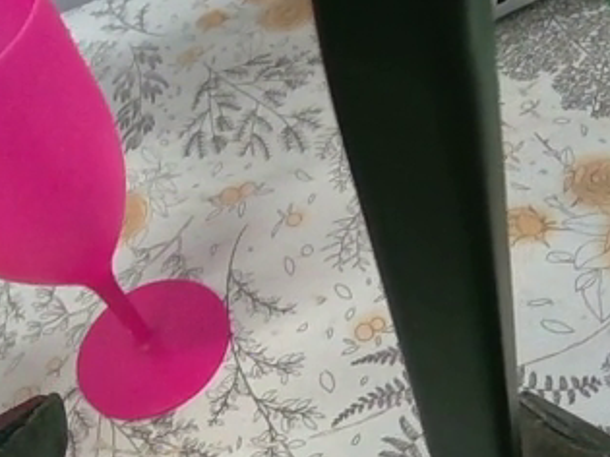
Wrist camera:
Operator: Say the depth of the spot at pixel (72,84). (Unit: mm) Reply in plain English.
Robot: That's 231 mm.
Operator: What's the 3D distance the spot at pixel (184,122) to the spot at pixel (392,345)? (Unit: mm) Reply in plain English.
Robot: Estimated: 204 mm.
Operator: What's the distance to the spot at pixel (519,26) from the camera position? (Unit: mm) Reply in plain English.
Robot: The camera is 421 mm from the spot at pixel (519,26).
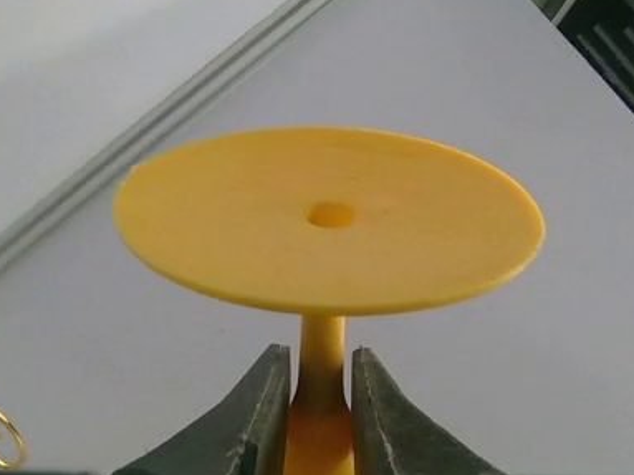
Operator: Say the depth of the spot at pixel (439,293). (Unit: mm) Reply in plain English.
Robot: That's 99 mm.
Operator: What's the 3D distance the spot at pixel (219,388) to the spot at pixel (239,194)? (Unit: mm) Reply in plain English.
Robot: Estimated: 713 mm.
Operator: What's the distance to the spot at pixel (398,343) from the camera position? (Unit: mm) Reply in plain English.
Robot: The camera is 769 mm from the spot at pixel (398,343).
